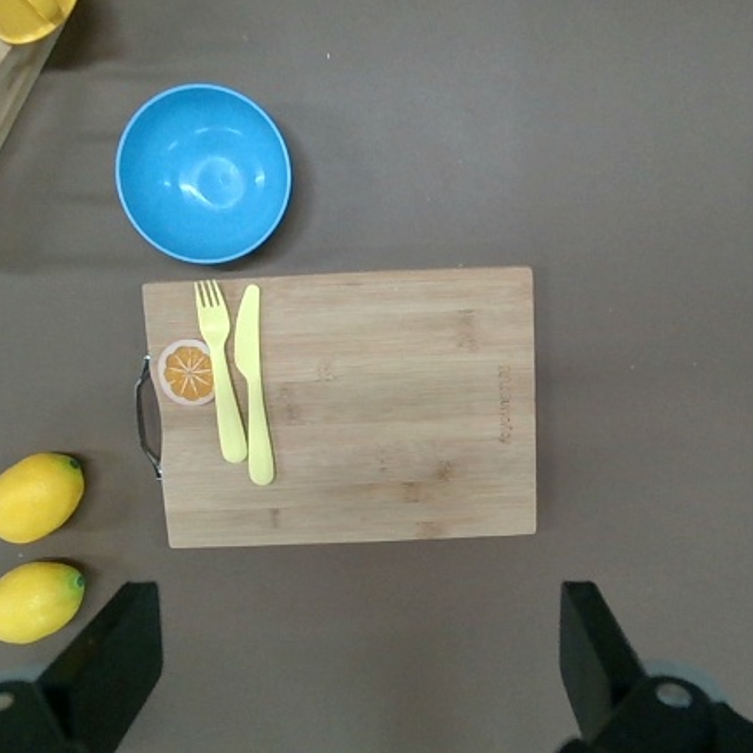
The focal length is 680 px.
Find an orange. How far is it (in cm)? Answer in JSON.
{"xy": [182, 363], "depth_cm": 57.6}
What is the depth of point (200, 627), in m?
0.628
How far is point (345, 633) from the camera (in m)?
0.629
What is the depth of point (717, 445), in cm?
60.6
